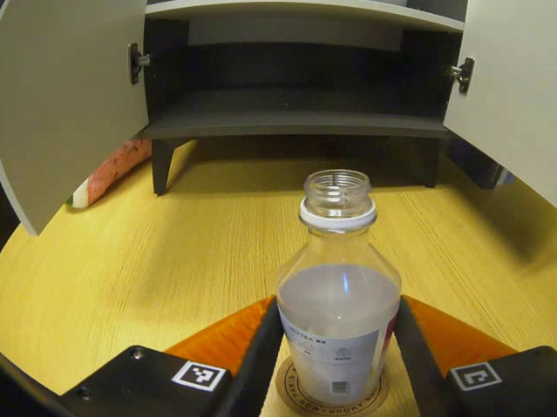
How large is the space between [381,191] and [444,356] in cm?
33.4

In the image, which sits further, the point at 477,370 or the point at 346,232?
the point at 346,232

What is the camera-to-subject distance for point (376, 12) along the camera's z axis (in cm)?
25.8

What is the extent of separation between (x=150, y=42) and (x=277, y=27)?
0.869 ft

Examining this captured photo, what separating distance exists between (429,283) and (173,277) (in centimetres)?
26.9

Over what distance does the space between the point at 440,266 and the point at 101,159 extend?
0.380 metres

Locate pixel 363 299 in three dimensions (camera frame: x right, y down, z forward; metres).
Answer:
(0.033, 0.043, 0.106)

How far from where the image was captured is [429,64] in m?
0.350

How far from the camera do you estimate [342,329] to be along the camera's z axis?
0.103 m

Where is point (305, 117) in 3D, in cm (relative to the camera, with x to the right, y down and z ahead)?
(3.1, -13.1, 33.3)

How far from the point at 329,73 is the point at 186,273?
467mm

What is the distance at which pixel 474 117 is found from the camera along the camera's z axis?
255 millimetres

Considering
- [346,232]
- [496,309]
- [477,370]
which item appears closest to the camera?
[477,370]

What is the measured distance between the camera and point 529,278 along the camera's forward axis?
8.84 inches

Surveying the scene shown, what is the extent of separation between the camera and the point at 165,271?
0.285 metres

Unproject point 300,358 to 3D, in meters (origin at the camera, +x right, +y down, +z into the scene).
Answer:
(0.006, 0.087, 0.124)

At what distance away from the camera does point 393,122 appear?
32.2 centimetres

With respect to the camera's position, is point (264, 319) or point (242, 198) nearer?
point (264, 319)

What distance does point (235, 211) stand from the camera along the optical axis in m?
0.360

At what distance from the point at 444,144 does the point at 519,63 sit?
324mm

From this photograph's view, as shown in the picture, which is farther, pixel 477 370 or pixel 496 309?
pixel 496 309

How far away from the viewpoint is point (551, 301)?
18.9 centimetres

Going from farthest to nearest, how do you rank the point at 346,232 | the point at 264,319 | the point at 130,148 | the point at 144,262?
the point at 130,148 → the point at 144,262 → the point at 264,319 → the point at 346,232
